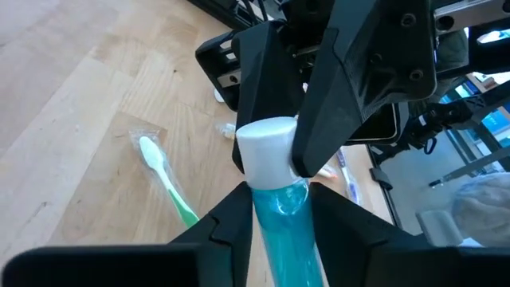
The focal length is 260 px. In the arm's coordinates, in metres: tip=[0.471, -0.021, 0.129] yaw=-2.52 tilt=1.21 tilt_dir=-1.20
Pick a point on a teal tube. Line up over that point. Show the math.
Teal tube: at (282, 204)
Where the gripper would land: (280, 191)
Offset right in the picture: about -0.009 m
Offset up in the picture: about -0.016 m
Picture right, in the arm's axes = (cos(yaw), sin(yaw)) = (cos(-2.52), sin(-2.52)) = (-0.813, -0.582)
Picture up, in the arm's axes = (-sin(yaw), cos(yaw)) = (0.582, -0.813)
Move = offset right * picture right + offset up * picture up = -0.009 * (-0.813, -0.582) + (-0.016) * (0.582, -0.813) = (-0.002, 0.018) m
Target = tip + move = (0.471, -0.021) + (-0.002, 0.018) = (0.469, -0.003) m
Length of the move = sqrt((-0.002)^2 + 0.018^2) = 0.018 m
Lined up to begin with (within 0.02 m)? 0.018 < 0.02, so yes
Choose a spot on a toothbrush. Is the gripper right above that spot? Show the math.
Toothbrush: at (151, 152)
Where the gripper would land: (280, 191)
Offset right in the picture: about -0.046 m
Offset up in the picture: about 0.086 m
Picture right, in the arm's axes = (cos(yaw), sin(yaw)) = (cos(-2.52), sin(-2.52)) = (-0.813, -0.582)
Picture up, in the arm's axes = (-sin(yaw), cos(yaw)) = (0.582, -0.813)
Move = offset right * picture right + offset up * picture up = -0.046 * (-0.813, -0.582) + 0.086 * (0.582, -0.813) = (0.087, -0.043) m
Target = tip + move = (0.471, -0.021) + (0.087, -0.043) = (0.558, -0.064) m
Length of the move = sqrt(0.087^2 + (-0.043)^2) = 0.097 m
Lined up (within 0.02 m)? 0.097 >= 0.02, so no
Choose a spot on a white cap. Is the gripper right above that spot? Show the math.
White cap: at (264, 136)
Where the gripper would land: (280, 191)
Offset right in the picture: about -0.025 m
Offset up in the picture: about -0.003 m
Picture right, in the arm's axes = (cos(yaw), sin(yaw)) = (cos(-2.52), sin(-2.52)) = (-0.813, -0.582)
Picture up, in the arm's axes = (-sin(yaw), cos(yaw)) = (0.582, -0.813)
Move = offset right * picture right + offset up * picture up = -0.025 * (-0.813, -0.582) + (-0.003) * (0.582, -0.813) = (0.019, 0.017) m
Target = tip + move = (0.471, -0.021) + (0.019, 0.017) = (0.490, -0.004) m
Length of the move = sqrt(0.019^2 + 0.017^2) = 0.025 m
Lined up (within 0.02 m)? 0.025 >= 0.02, so no
